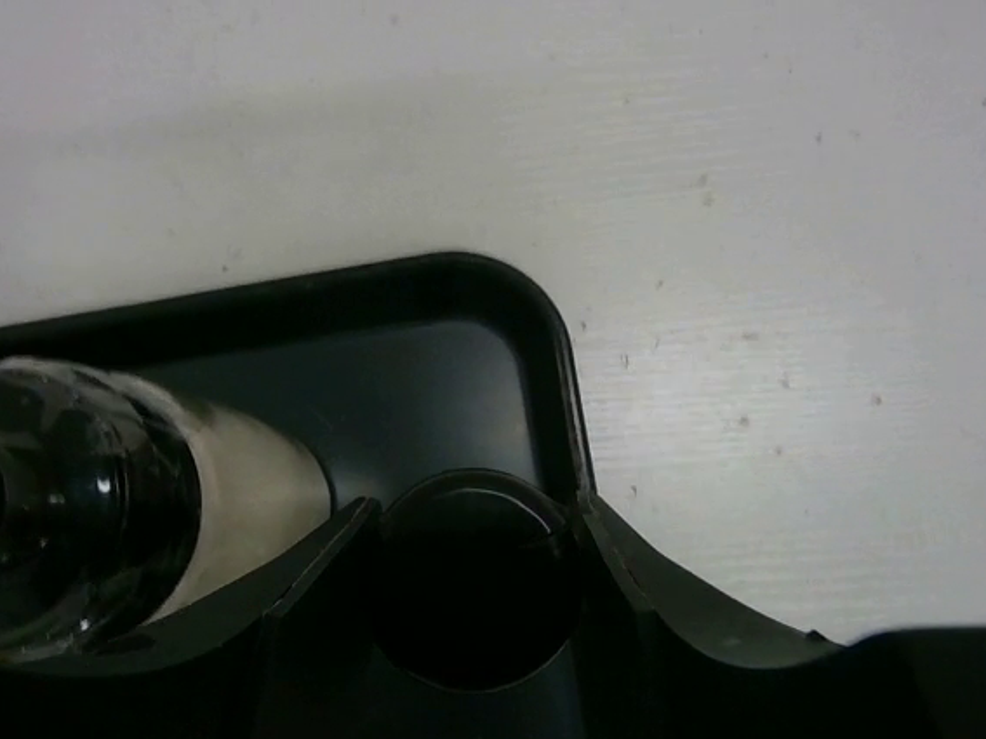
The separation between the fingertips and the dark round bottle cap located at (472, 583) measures 2.9 cm.
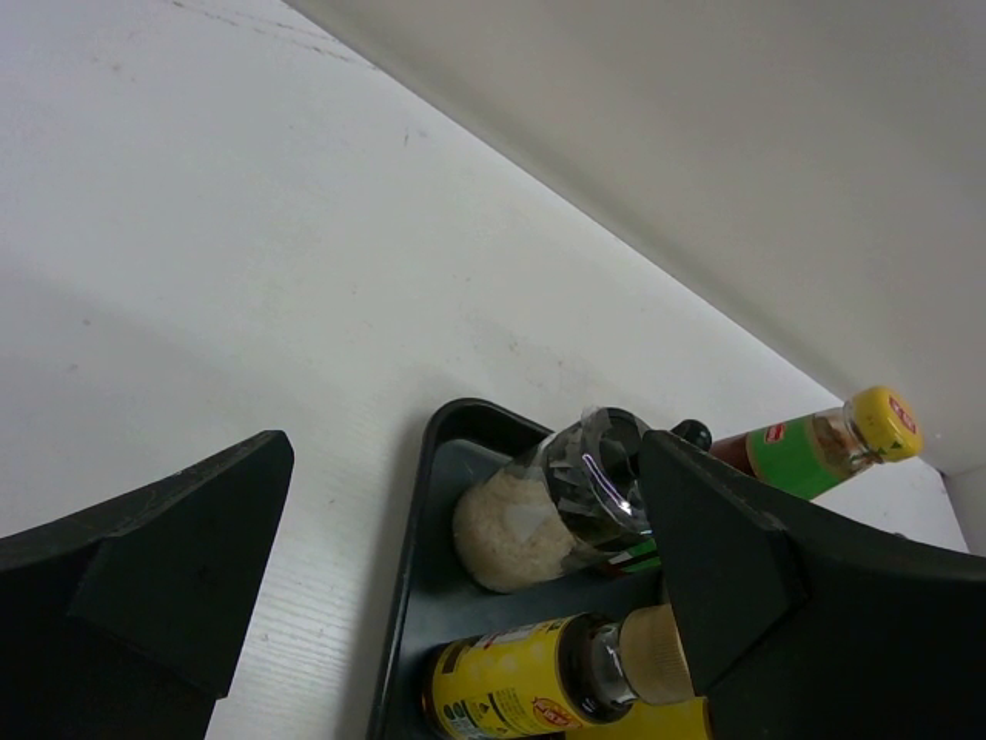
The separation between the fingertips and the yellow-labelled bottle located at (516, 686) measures 12.1 cm.
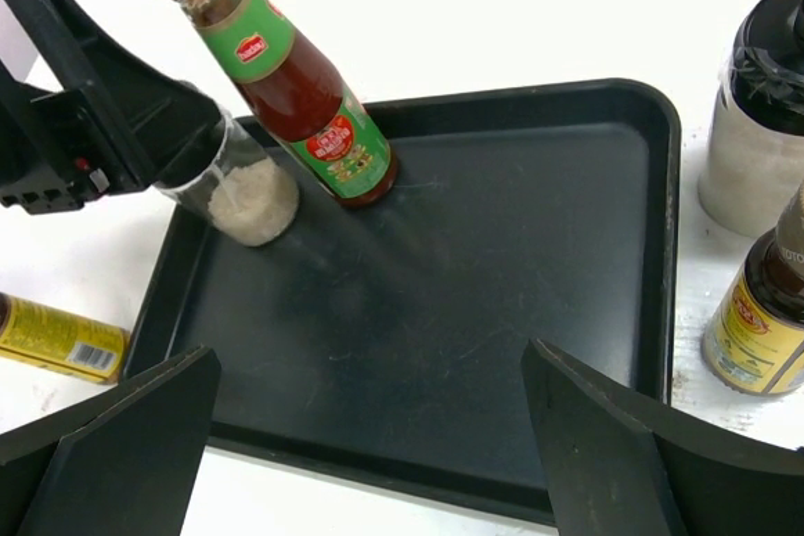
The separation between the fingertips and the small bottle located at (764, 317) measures 13.1 cm.
